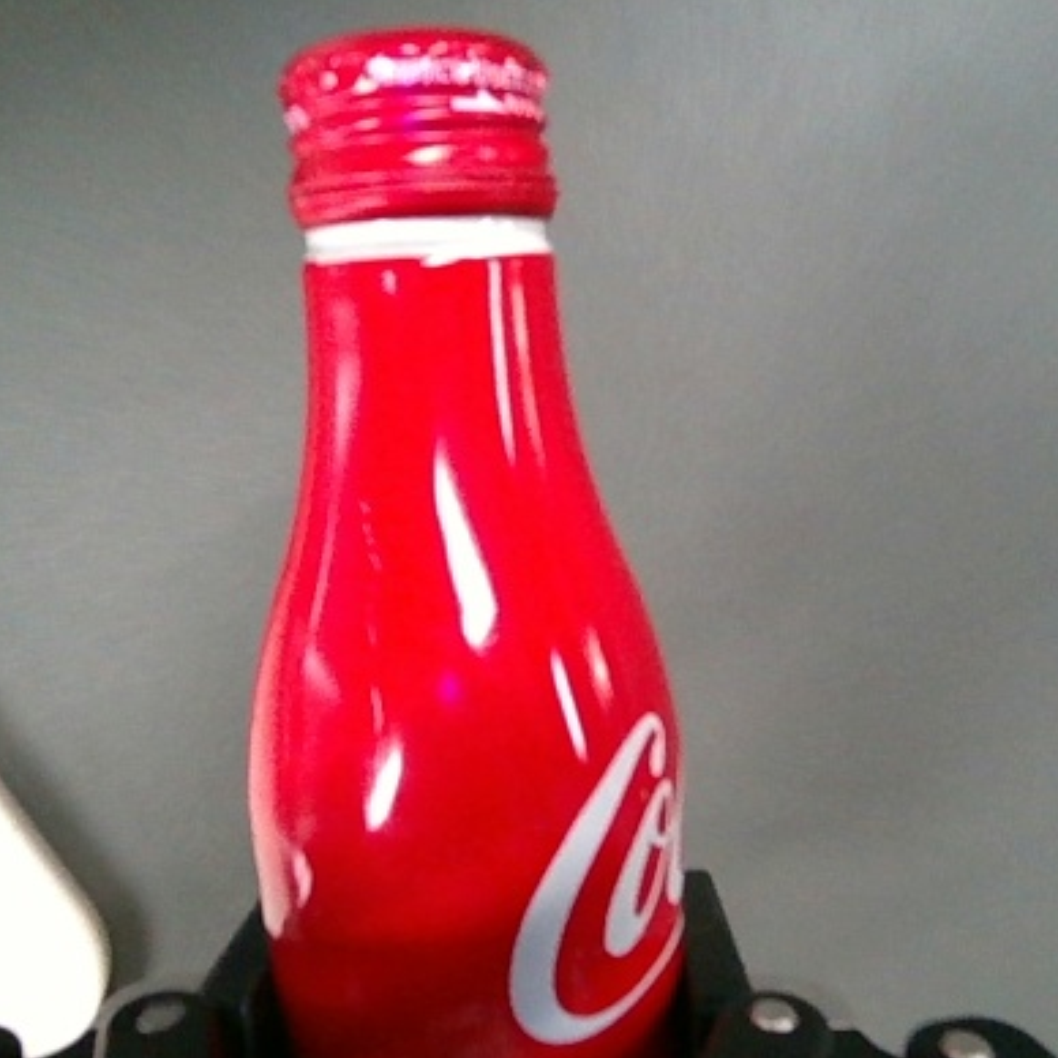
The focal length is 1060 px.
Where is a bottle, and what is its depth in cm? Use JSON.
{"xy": [464, 743], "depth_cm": 9.9}
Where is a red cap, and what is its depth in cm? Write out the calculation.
Pixel: (415, 121)
Edges: (291, 131), (545, 119)
Size in the image = sqrt((545 - 291)**2 + (131 - 119)**2) = 254 px
True size ~ 2.5 cm
Distance = focal length * true size / size in the image = 1060 * 2.5 / 254 = 10.4 cm
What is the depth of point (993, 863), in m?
0.303
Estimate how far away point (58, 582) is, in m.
0.280
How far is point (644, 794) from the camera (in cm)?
10.8
